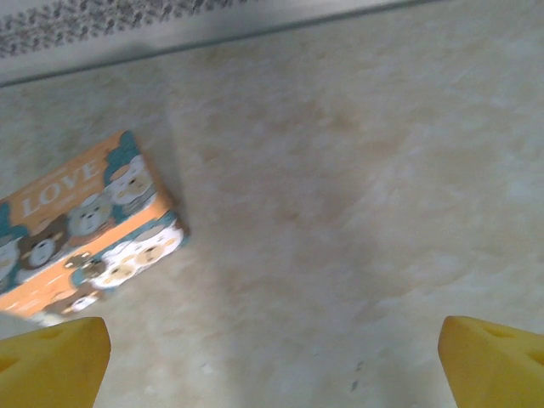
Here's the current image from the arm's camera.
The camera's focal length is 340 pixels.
Input: From this vantage point, how far off is the box near (77, 230)?
Output: About 290 mm from the camera.
Input: Which one is closer to the lens, the point at (212, 286) or the point at (92, 110), in this image?
Output: Should be the point at (212, 286).
Input: What is the distance between the camera and the point at (269, 356)?
Output: The depth is 260 mm.
Input: distance from camera to the point at (188, 171)?
Output: Estimated at 404 mm.
Input: Estimate the distance that separates the point at (188, 171) and the box near (77, 230).
Output: I get 147 mm.
Input: Which has the larger distance to the camera, the point at (120, 345) or the point at (200, 59)?
Output: The point at (200, 59) is more distant.
Input: The point at (212, 286) and the point at (200, 59): distance?
Output: My estimate is 401 mm.
